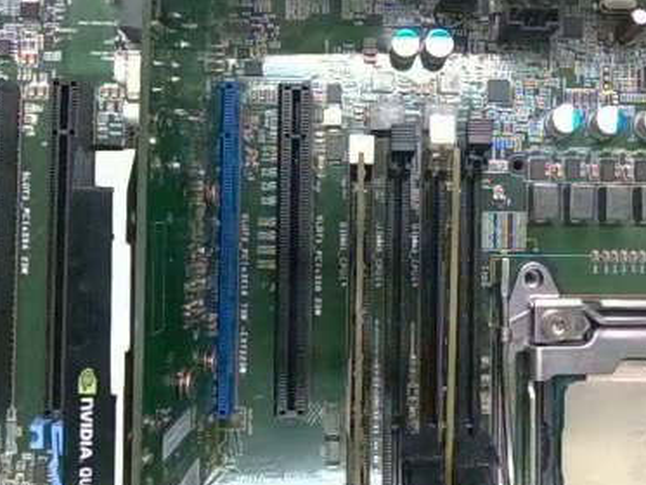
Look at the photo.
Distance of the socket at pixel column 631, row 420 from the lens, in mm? 185
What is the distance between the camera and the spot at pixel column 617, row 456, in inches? 7.3
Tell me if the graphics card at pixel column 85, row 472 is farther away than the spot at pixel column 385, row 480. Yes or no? no
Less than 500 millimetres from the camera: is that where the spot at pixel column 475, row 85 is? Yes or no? yes
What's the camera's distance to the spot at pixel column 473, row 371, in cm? 19.1
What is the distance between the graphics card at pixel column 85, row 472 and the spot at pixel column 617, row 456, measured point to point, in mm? 137
